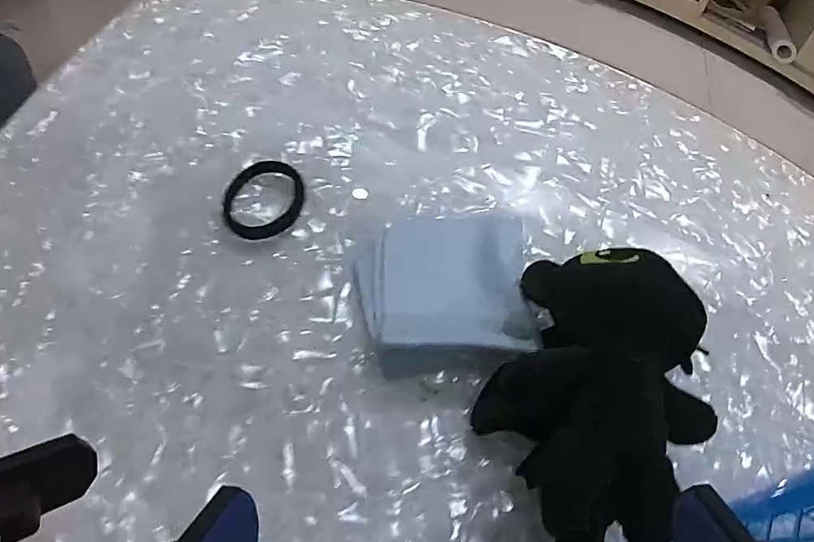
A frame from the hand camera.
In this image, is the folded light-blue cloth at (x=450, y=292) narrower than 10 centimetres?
Yes.
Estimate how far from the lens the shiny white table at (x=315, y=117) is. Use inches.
10.6 inches.
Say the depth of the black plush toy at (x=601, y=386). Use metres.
0.176 metres.
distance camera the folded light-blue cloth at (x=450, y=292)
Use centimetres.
23.2 centimetres.
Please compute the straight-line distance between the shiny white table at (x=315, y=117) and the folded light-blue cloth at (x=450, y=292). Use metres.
0.145 metres.
